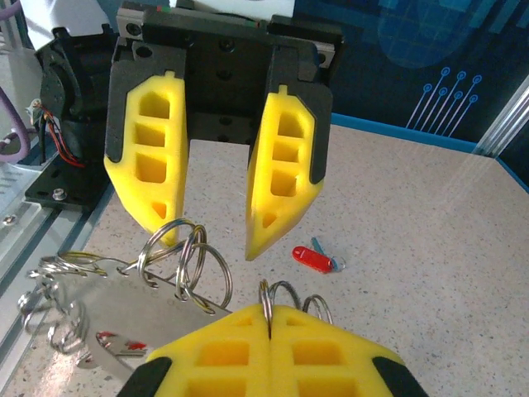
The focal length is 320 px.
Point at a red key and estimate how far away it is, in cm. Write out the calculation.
Location: (307, 256)
Opposite edges: (293, 250), (332, 268)
Apparent size = sqrt((332 - 293)**2 + (268 - 250)**2) = 43 px
True size ~ 4.9 cm
Depth = focal length * true size / apparent size = 320 * 4.9 / 43 = 36.5 cm
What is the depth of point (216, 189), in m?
0.426
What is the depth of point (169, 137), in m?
0.117
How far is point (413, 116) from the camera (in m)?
0.731
